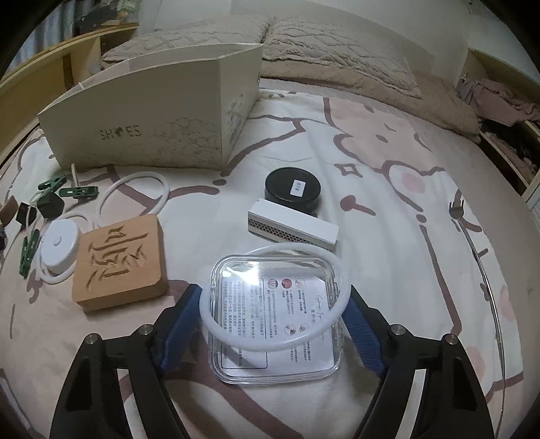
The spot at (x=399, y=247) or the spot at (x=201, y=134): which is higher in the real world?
spot at (x=201, y=134)
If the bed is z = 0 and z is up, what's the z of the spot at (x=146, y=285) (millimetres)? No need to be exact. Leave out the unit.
17
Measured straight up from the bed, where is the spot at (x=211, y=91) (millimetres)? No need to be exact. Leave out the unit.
80
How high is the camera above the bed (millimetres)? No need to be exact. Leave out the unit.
122
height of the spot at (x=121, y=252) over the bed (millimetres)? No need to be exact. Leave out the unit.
15
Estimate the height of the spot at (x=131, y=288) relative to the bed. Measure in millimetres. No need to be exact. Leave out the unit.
17
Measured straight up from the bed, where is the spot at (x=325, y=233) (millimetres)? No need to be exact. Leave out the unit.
17
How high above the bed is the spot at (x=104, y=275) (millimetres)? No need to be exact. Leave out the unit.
17
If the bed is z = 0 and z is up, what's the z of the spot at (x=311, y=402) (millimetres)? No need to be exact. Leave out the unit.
0
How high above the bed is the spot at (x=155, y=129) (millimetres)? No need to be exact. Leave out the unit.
46
